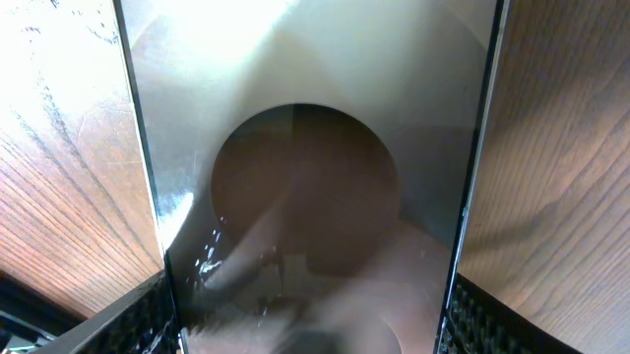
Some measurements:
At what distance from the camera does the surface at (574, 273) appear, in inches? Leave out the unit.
10.5
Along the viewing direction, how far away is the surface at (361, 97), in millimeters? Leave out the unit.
74
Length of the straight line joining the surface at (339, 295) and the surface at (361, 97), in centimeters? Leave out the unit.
5.3
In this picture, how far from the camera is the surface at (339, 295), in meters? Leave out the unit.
0.087
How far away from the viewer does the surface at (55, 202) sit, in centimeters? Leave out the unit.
18.5
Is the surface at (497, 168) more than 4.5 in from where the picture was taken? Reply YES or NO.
YES.
